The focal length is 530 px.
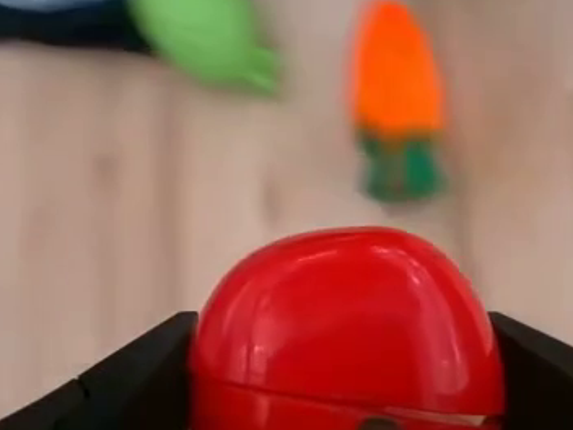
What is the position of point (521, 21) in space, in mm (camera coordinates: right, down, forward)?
(107, -87, 241)

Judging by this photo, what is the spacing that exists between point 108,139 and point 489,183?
19.5cm

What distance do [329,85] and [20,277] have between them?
0.631 ft

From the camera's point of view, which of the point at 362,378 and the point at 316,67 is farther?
the point at 316,67

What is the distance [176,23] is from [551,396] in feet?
0.705

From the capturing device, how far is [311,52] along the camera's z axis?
0.873 ft

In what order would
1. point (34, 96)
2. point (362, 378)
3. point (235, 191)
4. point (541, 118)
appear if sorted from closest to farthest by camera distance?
point (362, 378), point (541, 118), point (235, 191), point (34, 96)

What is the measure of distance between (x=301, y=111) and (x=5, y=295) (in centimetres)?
18.7

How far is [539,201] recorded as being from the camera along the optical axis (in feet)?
0.738

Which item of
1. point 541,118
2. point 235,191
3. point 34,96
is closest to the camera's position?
point 541,118

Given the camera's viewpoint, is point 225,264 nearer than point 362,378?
No

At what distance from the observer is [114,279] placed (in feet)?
0.884

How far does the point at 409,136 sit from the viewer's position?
211mm

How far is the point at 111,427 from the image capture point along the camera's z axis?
6.2cm

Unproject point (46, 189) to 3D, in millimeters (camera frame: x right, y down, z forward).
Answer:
(-131, -13, 293)

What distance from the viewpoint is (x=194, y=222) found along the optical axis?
10.41 inches

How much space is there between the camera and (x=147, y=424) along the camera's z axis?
0.238 feet

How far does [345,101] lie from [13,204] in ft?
0.626

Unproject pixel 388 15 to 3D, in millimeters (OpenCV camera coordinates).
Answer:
(43, -84, 228)

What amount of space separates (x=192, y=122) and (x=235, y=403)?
0.700ft

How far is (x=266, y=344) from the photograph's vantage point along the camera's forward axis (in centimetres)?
8.1

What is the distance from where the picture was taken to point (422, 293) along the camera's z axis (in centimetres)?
8.1

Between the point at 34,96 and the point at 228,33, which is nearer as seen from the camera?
the point at 228,33
